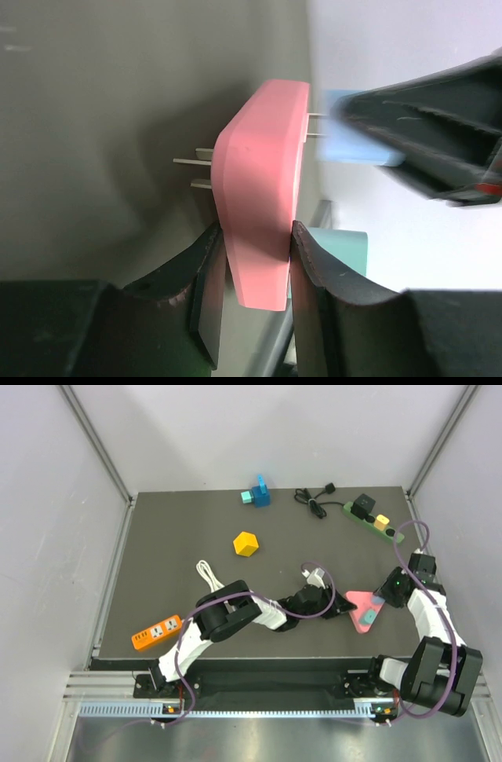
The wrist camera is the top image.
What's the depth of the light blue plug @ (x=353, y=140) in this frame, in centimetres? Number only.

17.1

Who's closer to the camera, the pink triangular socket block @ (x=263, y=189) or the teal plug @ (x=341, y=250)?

pink triangular socket block

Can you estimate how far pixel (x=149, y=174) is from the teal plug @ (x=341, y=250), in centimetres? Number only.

10.8

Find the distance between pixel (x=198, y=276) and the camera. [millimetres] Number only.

84

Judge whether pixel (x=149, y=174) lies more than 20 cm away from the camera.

No

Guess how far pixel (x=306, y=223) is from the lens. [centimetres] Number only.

39.1

